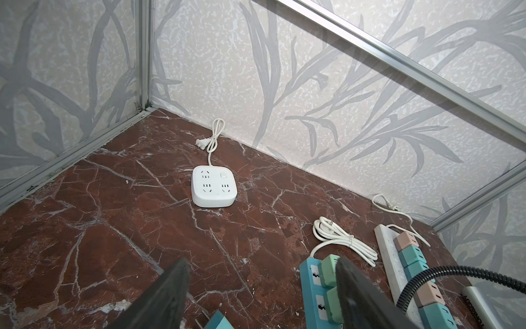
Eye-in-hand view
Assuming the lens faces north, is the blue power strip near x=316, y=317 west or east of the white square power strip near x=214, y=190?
east

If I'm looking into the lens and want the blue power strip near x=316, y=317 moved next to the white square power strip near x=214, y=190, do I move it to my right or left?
right

